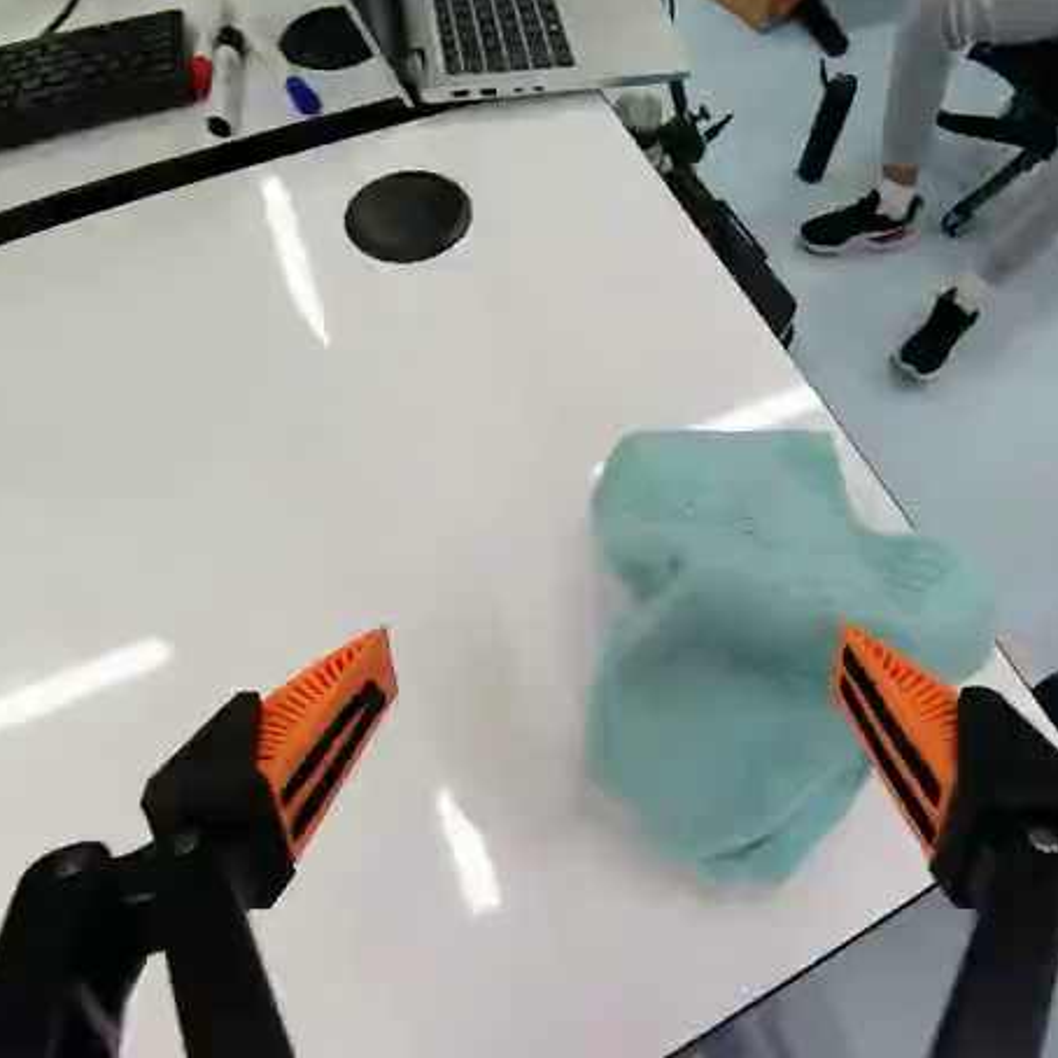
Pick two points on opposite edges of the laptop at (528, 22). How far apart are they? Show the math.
Actual size ≈ 24.7 cm
Edges: (367, 22), (669, 22)
Size in the image = 669 − 367 = 302 px
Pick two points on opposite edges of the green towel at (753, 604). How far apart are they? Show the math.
Actual size ≈ 18.1 cm
Edges: (596, 776), (847, 503)
Size in the image = √((847 − 596)² + (776 − 503)²) = 371 px
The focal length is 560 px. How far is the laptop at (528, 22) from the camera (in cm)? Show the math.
Distance from the camera = focal length × actual size ÷ size in the image = 560 × 24.7 ÷ 302 = 45.8 cm
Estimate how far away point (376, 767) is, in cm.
26.7
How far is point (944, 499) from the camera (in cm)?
120.4
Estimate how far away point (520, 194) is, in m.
0.412
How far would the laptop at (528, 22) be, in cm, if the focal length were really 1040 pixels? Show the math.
Distance from the camera = focal length × actual size ÷ size in the image = 1040 × 24.7 ÷ 302 = 85.1 cm
